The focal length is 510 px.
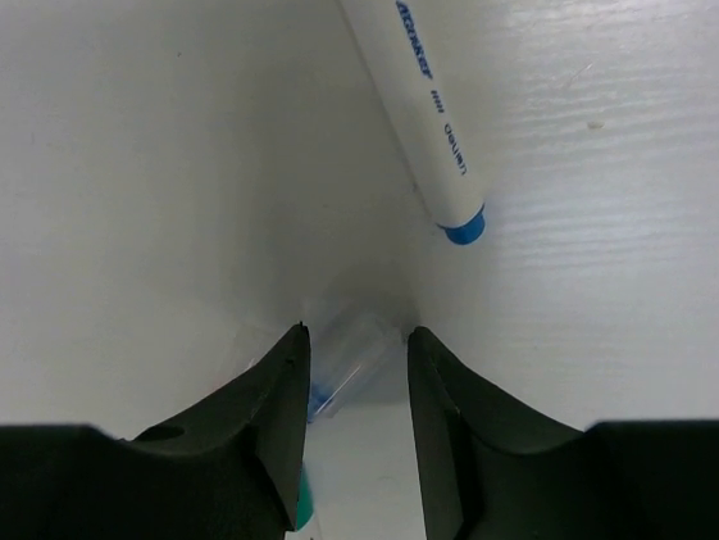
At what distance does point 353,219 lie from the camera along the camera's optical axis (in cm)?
13.1

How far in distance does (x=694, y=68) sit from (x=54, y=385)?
212 mm

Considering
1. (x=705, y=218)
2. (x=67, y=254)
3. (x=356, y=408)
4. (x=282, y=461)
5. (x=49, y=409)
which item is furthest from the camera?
(x=49, y=409)

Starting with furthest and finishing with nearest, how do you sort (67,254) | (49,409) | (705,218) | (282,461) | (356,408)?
1. (49,409)
2. (356,408)
3. (67,254)
4. (705,218)
5. (282,461)

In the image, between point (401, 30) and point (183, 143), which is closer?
point (401, 30)

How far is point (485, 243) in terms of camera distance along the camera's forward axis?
12.9 cm

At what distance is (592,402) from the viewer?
0.511ft

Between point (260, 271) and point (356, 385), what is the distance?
1.97 inches

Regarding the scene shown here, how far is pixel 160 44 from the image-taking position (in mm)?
112

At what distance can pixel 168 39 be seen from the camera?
0.364 ft

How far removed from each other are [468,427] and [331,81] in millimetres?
79

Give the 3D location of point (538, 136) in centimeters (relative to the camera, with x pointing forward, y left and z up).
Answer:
(11.3, -4.1, 3.0)

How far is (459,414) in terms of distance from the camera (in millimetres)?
81

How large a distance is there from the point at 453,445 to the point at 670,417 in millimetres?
118

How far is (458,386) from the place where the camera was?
0.313 ft

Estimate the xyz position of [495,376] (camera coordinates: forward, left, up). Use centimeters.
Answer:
(15.4, -4.2, -3.3)

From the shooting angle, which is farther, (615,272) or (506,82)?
(615,272)

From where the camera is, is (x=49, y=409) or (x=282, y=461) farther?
(x=49, y=409)

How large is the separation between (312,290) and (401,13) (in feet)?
0.249

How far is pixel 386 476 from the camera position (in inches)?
7.39

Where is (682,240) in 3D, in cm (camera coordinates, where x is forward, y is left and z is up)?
(12.3, -8.0, 0.7)

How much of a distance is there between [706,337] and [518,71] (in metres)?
0.093

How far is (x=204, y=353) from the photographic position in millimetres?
163
